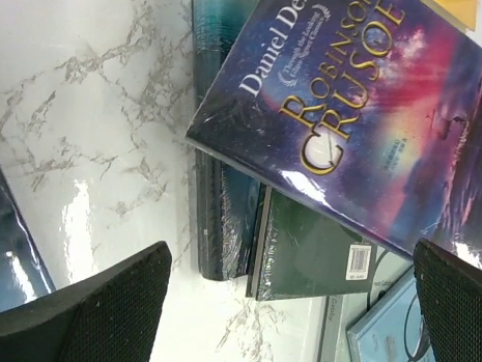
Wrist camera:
Q1. Name the side of the blue book seen at (388, 340) where the dark green book seen at (307, 255) isn't, left or right.
A: right
B: left
A1. A

Q2. Pushing the blue book seen at (388, 340) from its left side in the image, would it travel toward the middle or the edge of the photo?
A: the edge
B: the middle
A2. A

Q3. Printing this photo line by line beginning at the top, would the dark green book seen at (307, 255) start printing earlier than the blue book seen at (388, 340)?
A: yes
B: no
A3. A

Q4. Taking image rows numbered from the bottom, is the row of the blue book seen at (388, 340) minus the row of the top book seen at (348, 99) positive or negative?
A: positive
B: negative
A4. B

